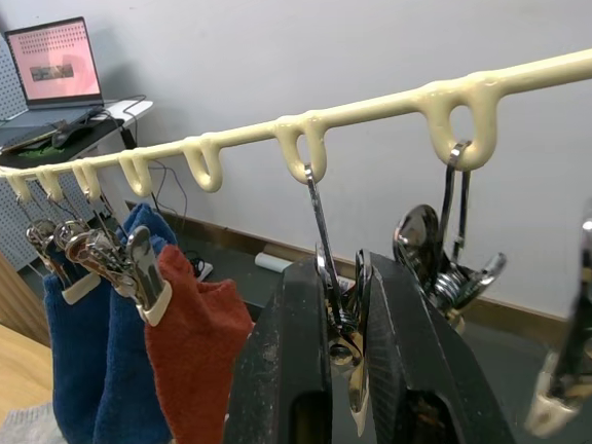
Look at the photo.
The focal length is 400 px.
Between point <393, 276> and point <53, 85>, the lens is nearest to point <393, 276>.
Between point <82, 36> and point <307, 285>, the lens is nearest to point <307, 285>.
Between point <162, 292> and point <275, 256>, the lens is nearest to point <162, 292>.
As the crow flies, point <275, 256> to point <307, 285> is one hundred thirty-two centimetres.
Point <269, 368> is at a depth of six centimetres.
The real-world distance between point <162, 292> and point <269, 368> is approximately thirteen centimetres.
